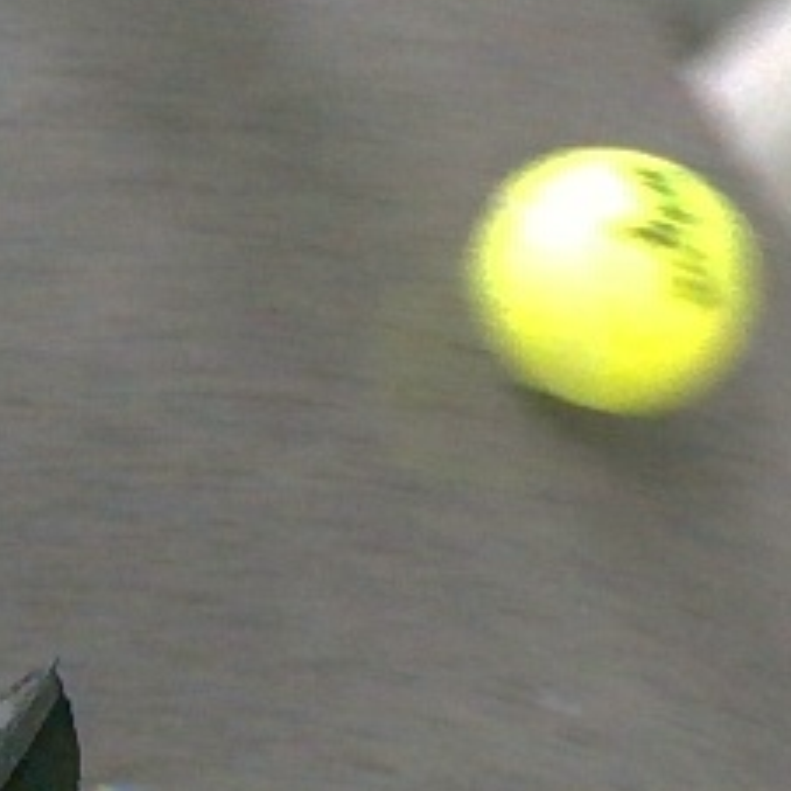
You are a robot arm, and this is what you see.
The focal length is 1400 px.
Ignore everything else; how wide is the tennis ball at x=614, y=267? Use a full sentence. Edge to edge, the tennis ball at x=614, y=267 spans 76 millimeters.
